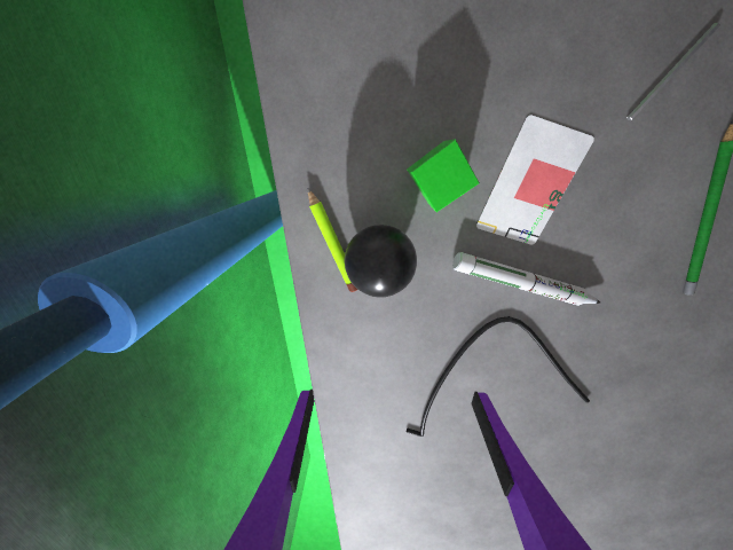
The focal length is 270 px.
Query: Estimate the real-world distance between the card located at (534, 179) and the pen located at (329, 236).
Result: around 17 cm
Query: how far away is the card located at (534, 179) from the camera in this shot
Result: around 21 cm
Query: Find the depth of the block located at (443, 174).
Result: around 18 cm
